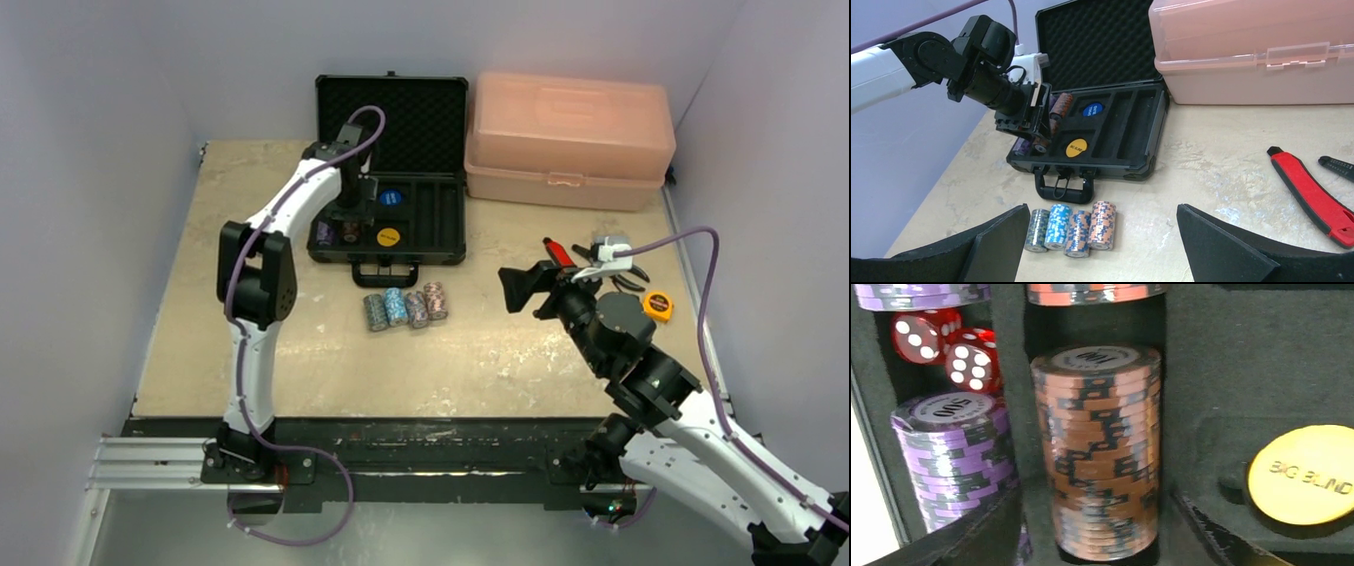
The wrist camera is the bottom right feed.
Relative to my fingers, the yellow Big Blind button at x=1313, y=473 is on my right.
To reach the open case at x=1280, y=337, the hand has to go right.
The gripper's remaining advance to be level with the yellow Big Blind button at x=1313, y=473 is 0.013 meters.
